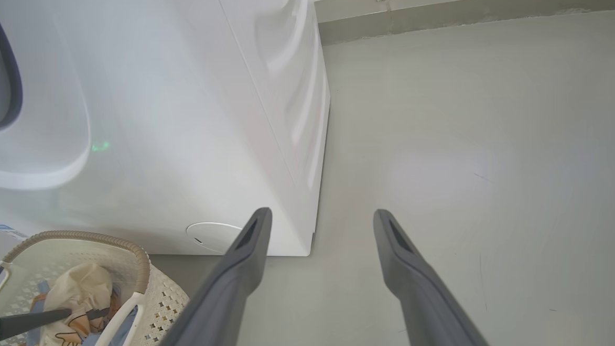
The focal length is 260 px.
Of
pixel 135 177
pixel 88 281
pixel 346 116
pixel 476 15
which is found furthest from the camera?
pixel 476 15

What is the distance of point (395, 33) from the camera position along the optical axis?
0.785 m

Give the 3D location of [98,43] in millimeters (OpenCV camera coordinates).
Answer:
(-122, -76, 147)

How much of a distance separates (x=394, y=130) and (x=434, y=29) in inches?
18.58

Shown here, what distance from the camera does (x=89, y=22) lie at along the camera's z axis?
0.453 ft

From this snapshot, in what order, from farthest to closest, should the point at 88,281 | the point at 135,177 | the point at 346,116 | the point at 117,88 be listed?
the point at 346,116 > the point at 88,281 > the point at 135,177 > the point at 117,88

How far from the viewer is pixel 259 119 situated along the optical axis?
0.729 ft

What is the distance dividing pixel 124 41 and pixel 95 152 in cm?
12.9

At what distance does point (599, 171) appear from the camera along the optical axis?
34.6cm

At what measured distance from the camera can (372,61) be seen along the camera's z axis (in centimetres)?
71.8

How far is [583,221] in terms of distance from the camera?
31.0cm

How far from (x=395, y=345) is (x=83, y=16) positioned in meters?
0.384

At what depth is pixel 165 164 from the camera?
22.6 cm

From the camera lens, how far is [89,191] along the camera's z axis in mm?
280

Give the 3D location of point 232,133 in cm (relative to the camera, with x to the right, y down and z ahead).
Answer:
(-5.4, -2.9, 18.7)

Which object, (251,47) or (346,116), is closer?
(251,47)

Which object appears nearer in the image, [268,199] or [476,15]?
[268,199]

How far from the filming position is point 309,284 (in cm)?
35.4

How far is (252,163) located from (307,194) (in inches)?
6.29

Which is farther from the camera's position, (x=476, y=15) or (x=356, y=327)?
(x=476, y=15)

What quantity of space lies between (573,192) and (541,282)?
0.155 metres

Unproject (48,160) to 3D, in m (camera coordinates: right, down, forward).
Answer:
(-0.281, -0.014, 0.272)

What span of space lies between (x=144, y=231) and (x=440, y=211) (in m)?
0.416
